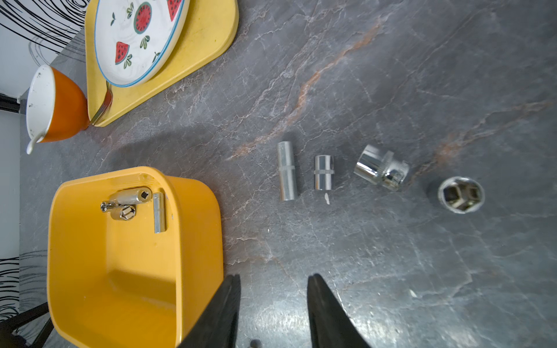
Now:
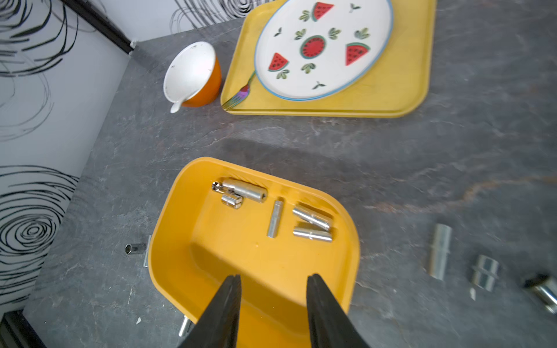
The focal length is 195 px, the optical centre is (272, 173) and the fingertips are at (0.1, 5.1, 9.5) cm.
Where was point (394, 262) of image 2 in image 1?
[261, 202]
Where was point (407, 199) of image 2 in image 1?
[256, 133]
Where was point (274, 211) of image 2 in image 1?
[155, 205]
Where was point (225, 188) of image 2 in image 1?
[113, 204]
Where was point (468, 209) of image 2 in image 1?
[304, 114]
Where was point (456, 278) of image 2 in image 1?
[310, 190]
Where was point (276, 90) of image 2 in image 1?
[125, 81]
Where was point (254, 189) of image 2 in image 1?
[132, 192]
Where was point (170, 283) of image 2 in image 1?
[83, 326]
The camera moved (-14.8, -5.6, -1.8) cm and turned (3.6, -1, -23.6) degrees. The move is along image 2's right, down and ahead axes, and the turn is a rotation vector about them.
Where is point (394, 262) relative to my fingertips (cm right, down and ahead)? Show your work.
In image 1: (261, 202)
Lens distortion: small
Corrected for the turn = (261, 202) rotated by (-3.6, 1, 23.6) degrees = (251, 208)
Shift in x = 251 - 394 = -143 px
Pixels from centre = 251 - 272 = -21 px
Depth = (focal length · move right - pixels from centre · move ahead) / shift = (195 · (-14.8) - (-21) · (-1.8)) / (-143) = (-2886 - 37.8) / (-143) = -2923.8 / (-143) = 20.4 cm
Right of the camera ≈ 12.8 cm
Down from the camera ≈ 8.8 cm
Offset = (right, down, depth) - fingertips = (12.8, 8.8, 20.4) - (0.1, 5.1, 9.5) = (12.7, 3.7, 10.9) cm
Between the fingers? no
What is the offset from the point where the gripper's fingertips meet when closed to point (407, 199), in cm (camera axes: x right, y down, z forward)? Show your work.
In image 1: (256, 133)
Lens distortion: small
Corrected for the turn = (256, 133) rotated by (-3.6, 1, 23.6) degrees = (274, 143)
Shift in x = 274 - 407 = -133 px
Pixels from centre = 274 - 272 = 2 px
Depth = (focal length · move right - pixels from centre · move ahead) / shift = (195 · (-14.8) - 2 · (-1.8)) / (-133) = (-2886 - (-3.6)) / (-133) = -2882.4 / (-133) = 21.7 cm
Right of the camera ≈ 15.0 cm
Down from the camera ≈ 2.7 cm
Offset = (right, down, depth) - fingertips = (15.0, 2.7, 21.7) - (0.1, 5.1, 9.5) = (14.9, -2.4, 12.2) cm
Between the fingers? no
